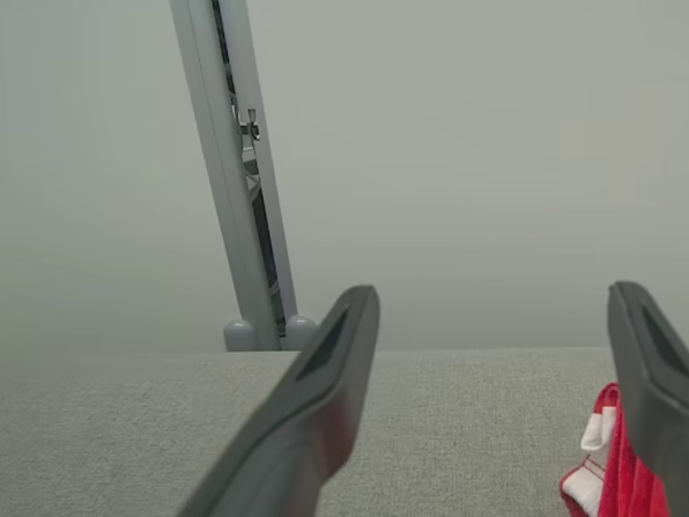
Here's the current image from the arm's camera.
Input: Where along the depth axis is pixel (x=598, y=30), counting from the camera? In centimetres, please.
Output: Pixel (x=598, y=30) sits about 53.8 cm away.
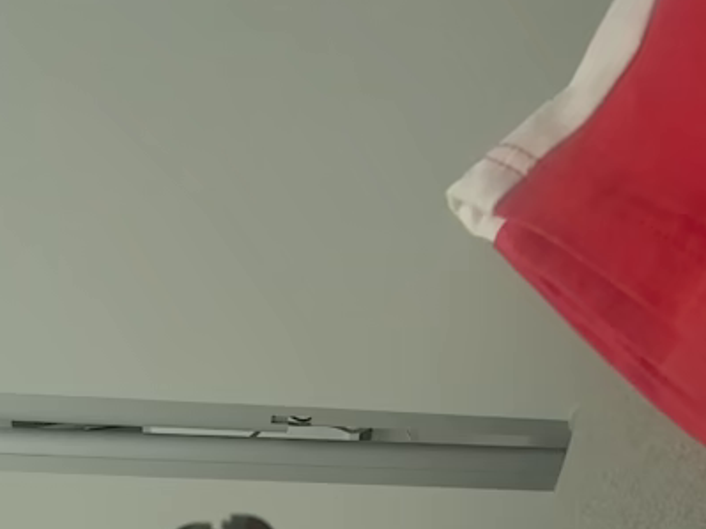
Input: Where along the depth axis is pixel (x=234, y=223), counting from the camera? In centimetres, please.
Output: Pixel (x=234, y=223) sits about 69.6 cm away.
